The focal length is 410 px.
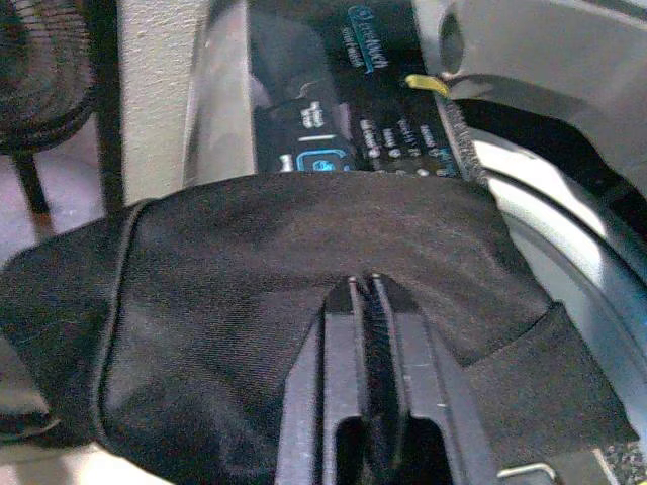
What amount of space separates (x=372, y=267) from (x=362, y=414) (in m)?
0.062

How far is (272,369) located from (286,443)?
0.139ft

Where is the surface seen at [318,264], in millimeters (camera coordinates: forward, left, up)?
(125, 1, -8)

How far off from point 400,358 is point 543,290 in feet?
0.264

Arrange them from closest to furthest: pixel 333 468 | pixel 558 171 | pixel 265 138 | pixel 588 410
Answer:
pixel 333 468 → pixel 588 410 → pixel 265 138 → pixel 558 171

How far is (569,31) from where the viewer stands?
0.276m

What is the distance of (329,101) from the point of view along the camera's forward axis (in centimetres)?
17.4

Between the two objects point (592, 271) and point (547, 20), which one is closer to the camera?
point (547, 20)

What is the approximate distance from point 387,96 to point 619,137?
0.880 feet

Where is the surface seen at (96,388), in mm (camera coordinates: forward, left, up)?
(114, 63, -42)

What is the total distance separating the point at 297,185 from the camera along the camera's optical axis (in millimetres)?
135

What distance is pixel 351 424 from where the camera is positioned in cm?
6.9

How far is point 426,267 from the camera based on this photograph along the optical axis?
0.129 meters

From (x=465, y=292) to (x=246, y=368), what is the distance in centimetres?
7.0

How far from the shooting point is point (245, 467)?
0.333ft

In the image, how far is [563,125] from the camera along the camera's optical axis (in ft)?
1.110

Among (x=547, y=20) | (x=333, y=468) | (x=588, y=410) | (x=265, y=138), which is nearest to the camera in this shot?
(x=333, y=468)

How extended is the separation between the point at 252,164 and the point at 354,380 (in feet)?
0.359

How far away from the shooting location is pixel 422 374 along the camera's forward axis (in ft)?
0.248

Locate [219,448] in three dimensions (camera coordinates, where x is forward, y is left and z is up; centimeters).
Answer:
(10.5, 2.7, -5.4)

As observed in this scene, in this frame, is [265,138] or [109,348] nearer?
[109,348]

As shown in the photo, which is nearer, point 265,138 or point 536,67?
point 265,138

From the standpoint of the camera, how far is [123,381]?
0.376 ft
